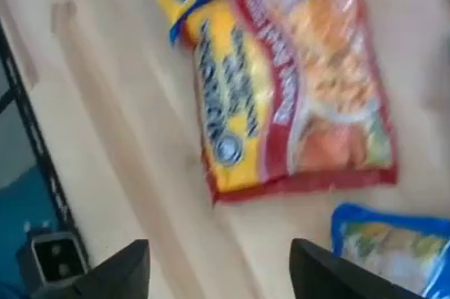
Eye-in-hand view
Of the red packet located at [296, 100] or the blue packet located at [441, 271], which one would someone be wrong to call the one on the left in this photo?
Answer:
The blue packet
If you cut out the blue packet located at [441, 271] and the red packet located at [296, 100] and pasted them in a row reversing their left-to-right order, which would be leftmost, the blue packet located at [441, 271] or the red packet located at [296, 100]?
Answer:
The blue packet
